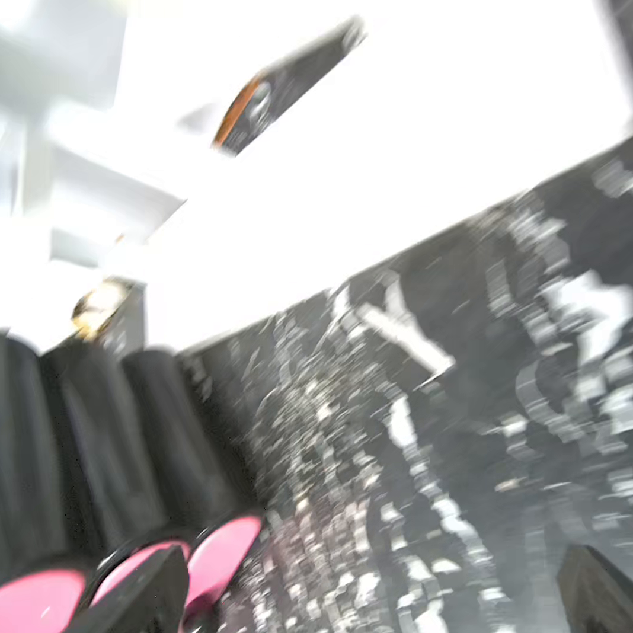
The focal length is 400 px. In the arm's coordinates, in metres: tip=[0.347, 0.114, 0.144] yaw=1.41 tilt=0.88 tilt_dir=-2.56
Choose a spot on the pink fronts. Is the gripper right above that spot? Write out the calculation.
Pink fronts: at (8, 614)
Spot straight below the gripper: (551, 481)
Error right in the image ≈ -0.214 m
Error up in the image ≈ -0.064 m
Image right, in the arm's axes = (cos(yaw), sin(yaw)) = (cos(1.41), sin(1.41)) = (0.160, 0.987)
Image up, in the arm's axes = (-sin(yaw), cos(yaw)) = (-0.987, 0.160)
Move = error right * image right + error up * image up = -0.214 * (0.160, 0.987) + (-0.064) * (-0.987, 0.160) = (0.029, -0.221) m
Goal = tip + move = (0.347, 0.114) + (0.029, -0.221) = (0.376, -0.107) m
Distance to move = sqrt(0.029^2 + (-0.221)^2) = 0.223 m
Lined up (within 0.02 m)? 0.223 >= 0.02, so no
